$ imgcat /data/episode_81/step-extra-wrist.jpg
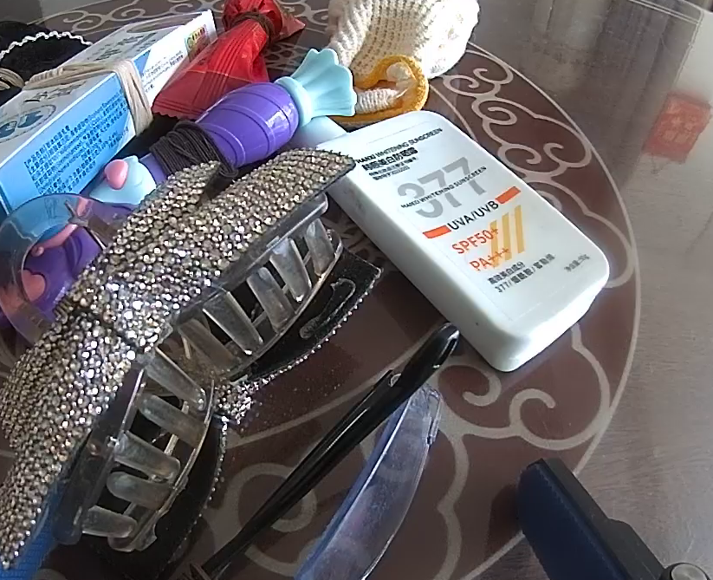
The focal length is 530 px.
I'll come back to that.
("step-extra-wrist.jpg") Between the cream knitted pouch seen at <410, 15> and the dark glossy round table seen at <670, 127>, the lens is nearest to the cream knitted pouch.
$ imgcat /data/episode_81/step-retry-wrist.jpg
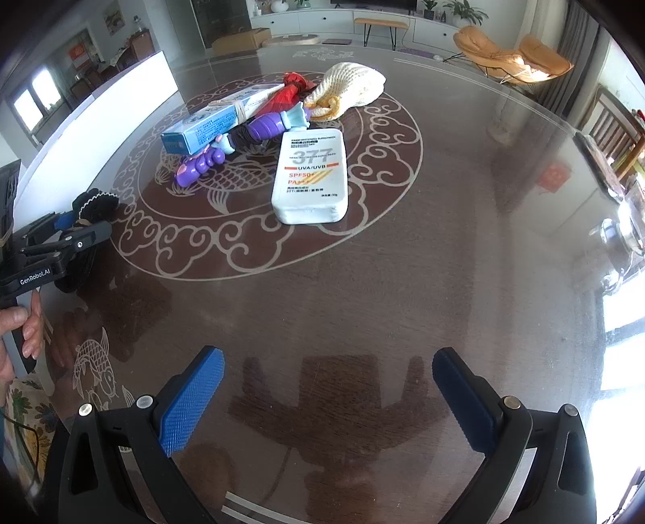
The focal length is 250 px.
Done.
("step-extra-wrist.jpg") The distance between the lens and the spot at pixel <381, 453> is 11.1 cm.
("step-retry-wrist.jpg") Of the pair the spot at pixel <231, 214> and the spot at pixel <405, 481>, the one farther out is the spot at pixel <231, 214>.
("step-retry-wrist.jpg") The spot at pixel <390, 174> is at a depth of 17.5 cm.
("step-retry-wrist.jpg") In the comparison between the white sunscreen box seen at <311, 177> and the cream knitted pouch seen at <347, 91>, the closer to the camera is the white sunscreen box.
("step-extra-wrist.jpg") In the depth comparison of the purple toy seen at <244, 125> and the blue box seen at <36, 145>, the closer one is the blue box.
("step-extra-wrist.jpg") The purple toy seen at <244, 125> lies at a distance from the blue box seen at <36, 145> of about 5.8 cm.
